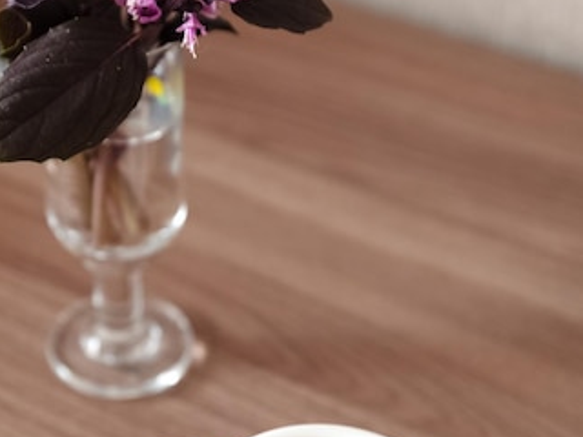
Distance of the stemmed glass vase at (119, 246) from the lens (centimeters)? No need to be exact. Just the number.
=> 61
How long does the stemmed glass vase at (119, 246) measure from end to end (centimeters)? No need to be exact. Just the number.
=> 10
